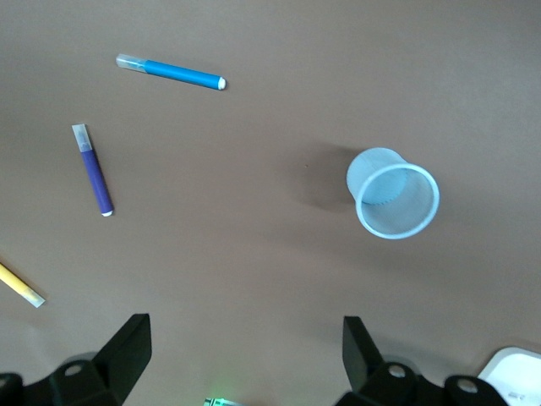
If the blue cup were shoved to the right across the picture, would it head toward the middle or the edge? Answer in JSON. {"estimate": "the edge"}
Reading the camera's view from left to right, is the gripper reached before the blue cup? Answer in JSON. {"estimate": "yes"}
